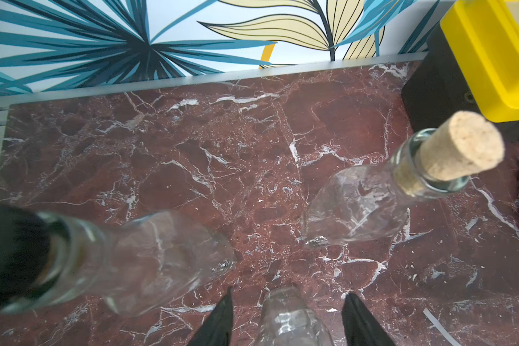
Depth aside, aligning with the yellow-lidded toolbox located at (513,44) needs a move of 26.3 centimeters right and 11.6 centimeters up.
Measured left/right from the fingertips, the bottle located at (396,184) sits 5.6 centimeters right.
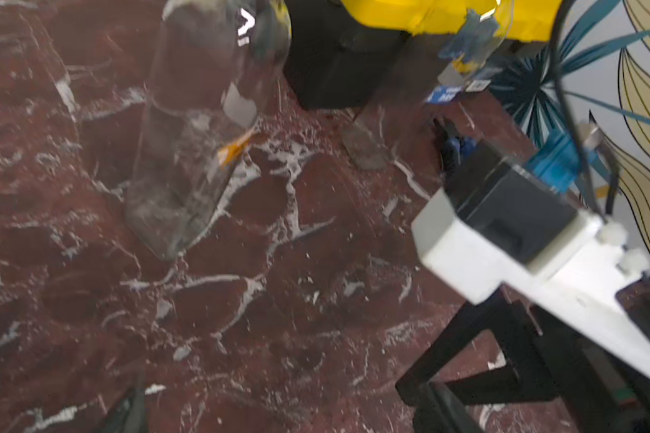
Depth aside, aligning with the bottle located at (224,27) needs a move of 2.7 centimeters left and 5.3 centimeters up.
